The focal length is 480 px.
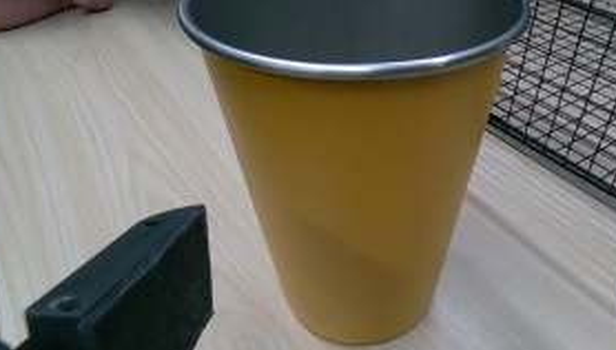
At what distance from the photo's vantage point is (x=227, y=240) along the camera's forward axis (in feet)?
0.697

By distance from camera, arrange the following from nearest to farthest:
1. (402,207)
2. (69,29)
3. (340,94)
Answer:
1. (340,94)
2. (402,207)
3. (69,29)

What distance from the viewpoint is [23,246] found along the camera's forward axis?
220mm

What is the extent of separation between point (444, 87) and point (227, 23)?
74 mm

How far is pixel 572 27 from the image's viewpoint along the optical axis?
374mm

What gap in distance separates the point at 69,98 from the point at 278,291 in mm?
210

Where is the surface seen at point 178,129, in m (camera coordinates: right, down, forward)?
(-0.072, -0.025, 0.285)

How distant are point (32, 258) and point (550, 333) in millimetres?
209

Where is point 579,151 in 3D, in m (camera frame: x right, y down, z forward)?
(0.139, -0.012, 0.230)

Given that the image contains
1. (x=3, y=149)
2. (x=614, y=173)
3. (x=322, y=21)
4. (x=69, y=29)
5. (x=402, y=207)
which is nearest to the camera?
(x=402, y=207)

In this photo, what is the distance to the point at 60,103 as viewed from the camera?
0.317 metres

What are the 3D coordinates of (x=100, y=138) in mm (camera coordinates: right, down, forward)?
(-112, -20, 282)

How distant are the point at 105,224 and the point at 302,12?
0.438 feet

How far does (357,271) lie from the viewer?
136 mm

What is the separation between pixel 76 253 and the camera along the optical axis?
214 millimetres

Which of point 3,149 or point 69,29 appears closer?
point 3,149

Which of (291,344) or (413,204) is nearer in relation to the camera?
(413,204)

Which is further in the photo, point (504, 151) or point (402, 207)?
point (504, 151)

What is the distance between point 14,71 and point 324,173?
0.322 meters

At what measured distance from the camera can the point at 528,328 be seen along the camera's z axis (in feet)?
0.540

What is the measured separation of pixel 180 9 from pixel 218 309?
0.112 metres

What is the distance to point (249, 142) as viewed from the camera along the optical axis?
11.8 centimetres

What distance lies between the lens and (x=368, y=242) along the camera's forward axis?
12.7 cm
